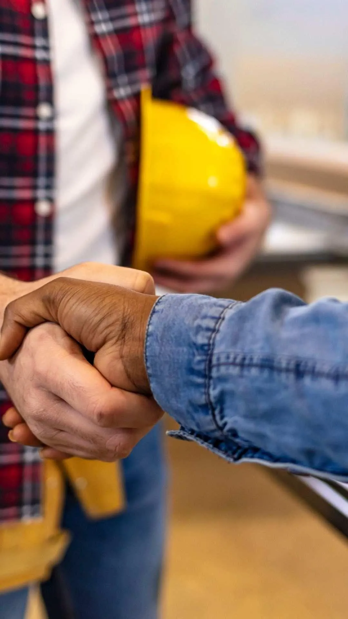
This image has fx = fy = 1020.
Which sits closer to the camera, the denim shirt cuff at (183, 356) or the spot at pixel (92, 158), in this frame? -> The denim shirt cuff at (183, 356).
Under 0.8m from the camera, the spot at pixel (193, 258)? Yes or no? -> No.
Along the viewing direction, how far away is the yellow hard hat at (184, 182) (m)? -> Approximately 1.22m.
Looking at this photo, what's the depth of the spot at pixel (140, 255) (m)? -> Approximately 1.27m.
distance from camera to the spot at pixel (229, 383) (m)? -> Approximately 0.77m.
